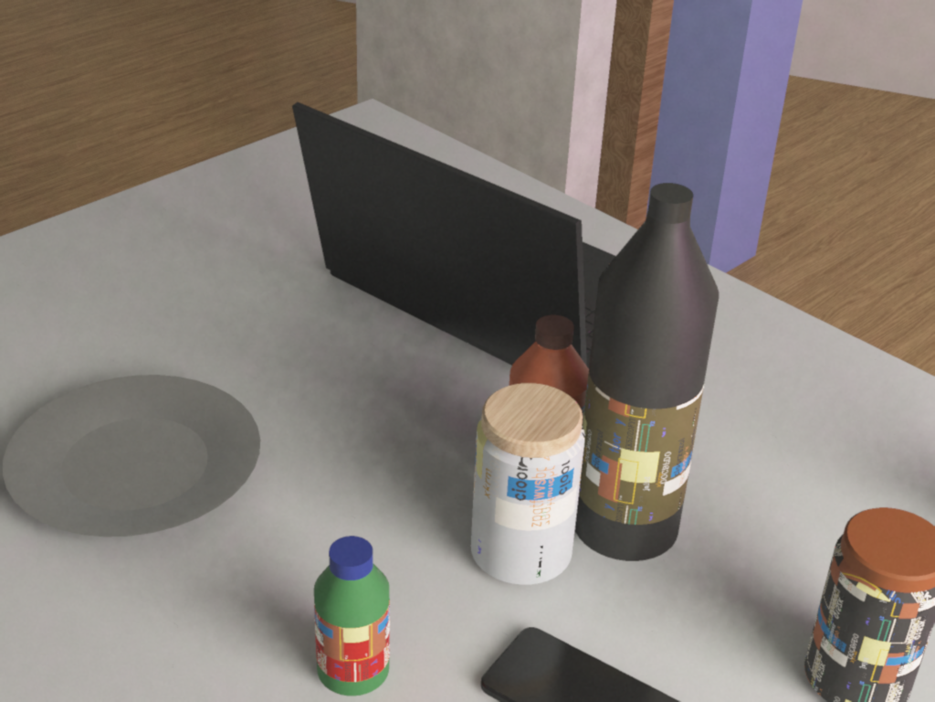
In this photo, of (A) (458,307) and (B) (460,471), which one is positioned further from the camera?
(A) (458,307)

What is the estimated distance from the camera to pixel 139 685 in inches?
37.94

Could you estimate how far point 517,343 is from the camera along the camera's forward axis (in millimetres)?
1265

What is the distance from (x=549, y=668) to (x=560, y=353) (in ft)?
0.806

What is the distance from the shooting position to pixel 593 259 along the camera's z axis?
143.7cm

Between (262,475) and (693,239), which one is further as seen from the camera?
(262,475)

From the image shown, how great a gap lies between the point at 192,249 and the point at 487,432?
573mm

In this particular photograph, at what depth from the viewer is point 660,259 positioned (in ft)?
3.096

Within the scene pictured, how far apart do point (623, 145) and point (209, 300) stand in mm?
1314

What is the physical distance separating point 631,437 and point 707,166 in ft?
6.211

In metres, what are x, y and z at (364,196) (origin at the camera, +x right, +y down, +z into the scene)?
(-0.098, -0.147, 1.282)

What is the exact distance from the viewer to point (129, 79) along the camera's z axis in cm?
370.1

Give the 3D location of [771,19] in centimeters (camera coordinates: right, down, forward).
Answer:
(59.7, -65.0, 265.2)

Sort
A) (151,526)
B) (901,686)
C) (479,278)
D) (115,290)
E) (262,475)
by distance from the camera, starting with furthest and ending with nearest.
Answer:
(115,290) → (479,278) → (262,475) → (151,526) → (901,686)

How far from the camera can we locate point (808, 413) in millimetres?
1251

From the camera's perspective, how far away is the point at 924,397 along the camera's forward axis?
127.8cm

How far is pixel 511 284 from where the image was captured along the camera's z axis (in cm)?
121.5
